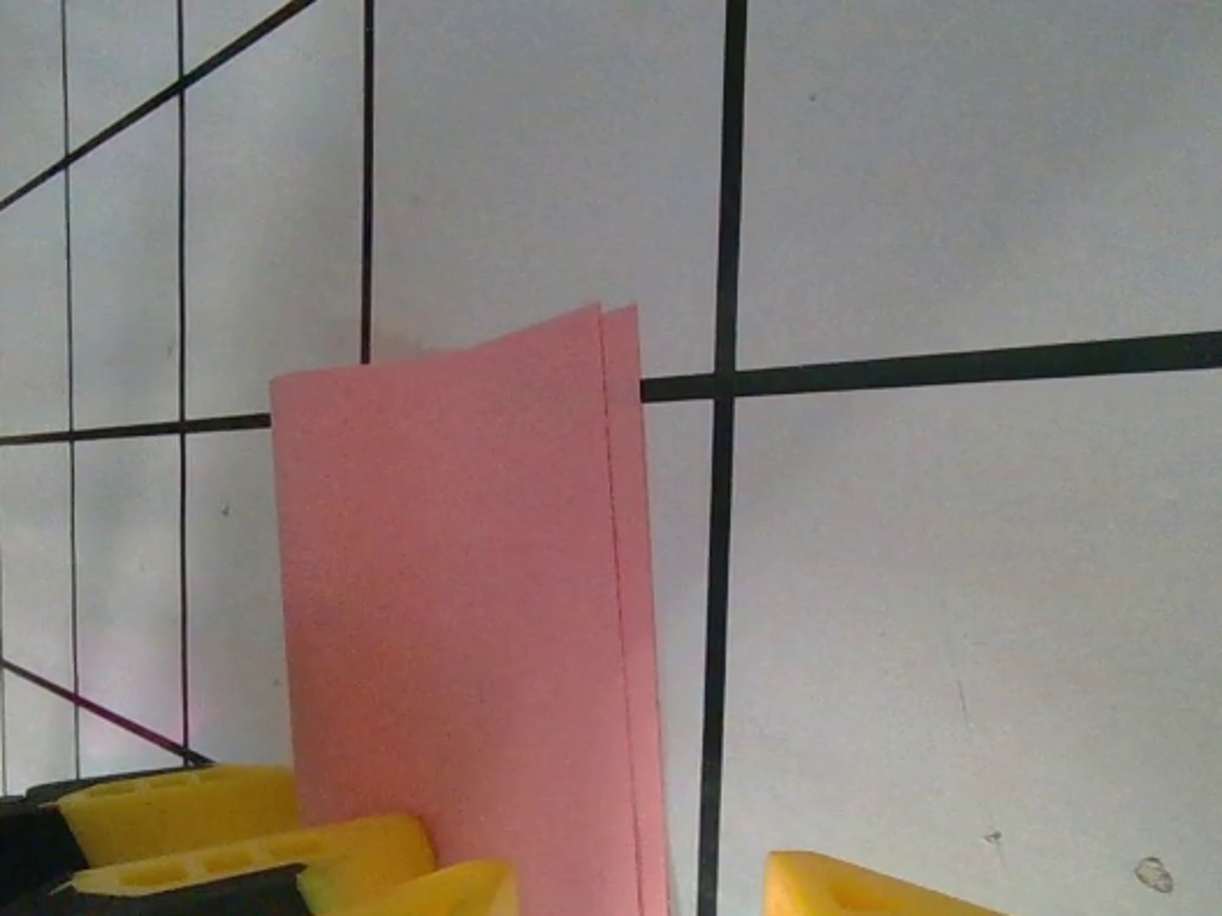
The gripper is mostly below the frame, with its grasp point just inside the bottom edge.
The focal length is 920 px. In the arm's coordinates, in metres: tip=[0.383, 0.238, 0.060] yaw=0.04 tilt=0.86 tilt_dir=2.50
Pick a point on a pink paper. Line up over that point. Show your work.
Pink paper: pixel (464, 488)
Going straight down, the gripper lands at: (863, 817)
Gap right in the image ≈ -0.084 m
Gap up in the image ≈ 0.053 m
Image right, in the arm's axes = (cos(yaw), sin(yaw)) = (cos(0.04), sin(0.04)) = (0.999, 0.040)
Image up, in the arm's axes = (-sin(yaw), cos(yaw)) = (-0.040, 0.999)
Move = gap right × image right + gap up × image up = -0.084 × (0.999, 0.040) + 0.053 × (-0.040, 0.999) = (-0.086, 0.050) m
Goal = tip + move = (0.383, 0.238) + (-0.086, 0.050) = (0.297, 0.288) m
Length of the move = √((-0.086)² + 0.050²) = 0.099 m
Lined up before moving (within 0.02 m)? 0.099 ≥ 0.02, so no
